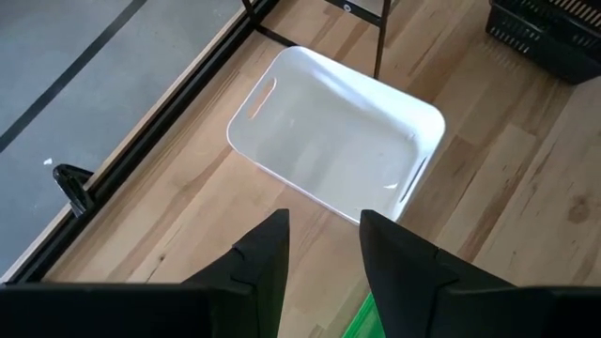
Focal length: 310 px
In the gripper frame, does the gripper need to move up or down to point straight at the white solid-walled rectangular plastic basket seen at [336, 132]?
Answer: down
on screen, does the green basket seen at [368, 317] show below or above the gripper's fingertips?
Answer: below
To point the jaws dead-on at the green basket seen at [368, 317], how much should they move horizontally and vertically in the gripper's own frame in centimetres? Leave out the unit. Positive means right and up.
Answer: [+6.1, -20.6]
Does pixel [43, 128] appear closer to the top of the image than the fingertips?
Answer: yes
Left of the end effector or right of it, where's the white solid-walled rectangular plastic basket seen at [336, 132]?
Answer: right
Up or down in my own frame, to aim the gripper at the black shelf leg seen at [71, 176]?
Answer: down
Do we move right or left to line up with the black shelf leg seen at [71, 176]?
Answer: left
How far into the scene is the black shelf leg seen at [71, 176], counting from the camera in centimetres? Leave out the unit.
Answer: 39.6
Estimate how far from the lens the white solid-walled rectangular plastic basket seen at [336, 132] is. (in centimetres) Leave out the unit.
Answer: 39.3
